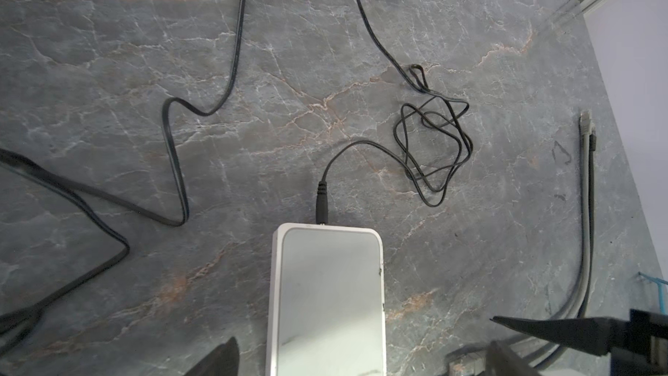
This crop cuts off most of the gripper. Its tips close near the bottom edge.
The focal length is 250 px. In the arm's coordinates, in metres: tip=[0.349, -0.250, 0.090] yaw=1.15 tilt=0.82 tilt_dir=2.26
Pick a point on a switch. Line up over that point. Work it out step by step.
Switch: pixel (326, 325)
Going straight down, the gripper lands at: (311, 336)
Error right in the image: about 0.008 m
Error up in the image: about 0.006 m
Image right, in the arm's axes = (cos(yaw), sin(yaw)) = (cos(1.15), sin(1.15)) = (0.408, 0.913)
Image up, in the arm's axes = (-sin(yaw), cos(yaw)) = (-0.913, 0.408)
Move = error right * image right + error up * image up = 0.008 * (0.408, 0.913) + 0.006 * (-0.913, 0.408) = (-0.002, 0.010) m
New position = tip + move = (0.349, -0.250) + (-0.002, 0.010) = (0.347, -0.240) m
Length of the move = sqrt((-0.002)^2 + 0.010^2) = 0.010 m
Lined up to begin with (within 0.02 m)? 0.010 < 0.02, so yes
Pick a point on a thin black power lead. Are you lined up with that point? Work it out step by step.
Thin black power lead: pixel (322, 199)
Going straight down, the gripper lands at: (311, 336)
Error right in the image: about 0.005 m
Error up in the image: about 0.078 m
Image right, in the arm's axes = (cos(yaw), sin(yaw)) = (cos(1.15), sin(1.15)) = (0.408, 0.913)
Image up, in the arm's axes = (-sin(yaw), cos(yaw)) = (-0.913, 0.408)
Move = error right * image right + error up * image up = 0.005 * (0.408, 0.913) + 0.078 * (-0.913, 0.408) = (-0.069, 0.036) m
New position = tip + move = (0.349, -0.250) + (-0.069, 0.036) = (0.280, -0.214) m
Length of the move = sqrt((-0.069)^2 + 0.036^2) = 0.078 m
Lined up (within 0.02 m)? 0.078 >= 0.02, so no
